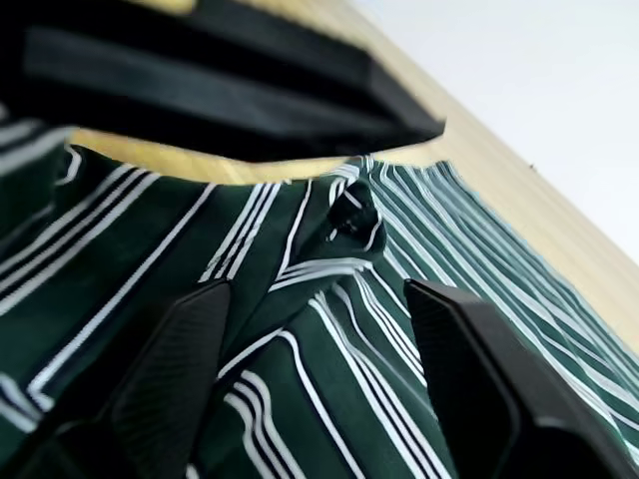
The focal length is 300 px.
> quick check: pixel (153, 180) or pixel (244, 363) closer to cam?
Pixel (244, 363).
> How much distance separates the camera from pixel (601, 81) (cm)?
50.8 cm.
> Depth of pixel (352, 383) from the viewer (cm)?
11.2 cm.
